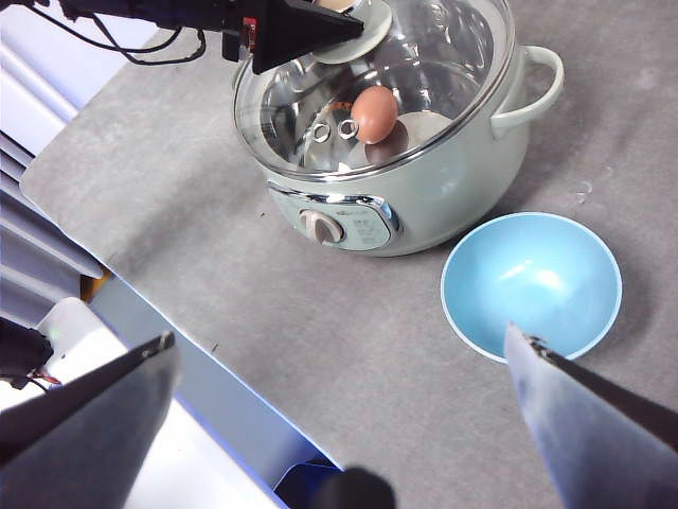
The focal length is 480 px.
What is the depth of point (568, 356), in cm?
30.9
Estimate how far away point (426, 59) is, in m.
0.460
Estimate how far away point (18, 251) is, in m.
1.448
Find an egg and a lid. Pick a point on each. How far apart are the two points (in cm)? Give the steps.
Egg: pixel (375, 106), depth ≈ 43.4 cm
Lid: pixel (441, 55), depth ≈ 44.8 cm
Offset across the image ≈ 8.1 cm
Depth offset = 44.8 − 43.4 = 1.4 cm
Total distance = √(offset across the image² + depth offset²) = √(8.1² + 1.4²) = 8.2 cm
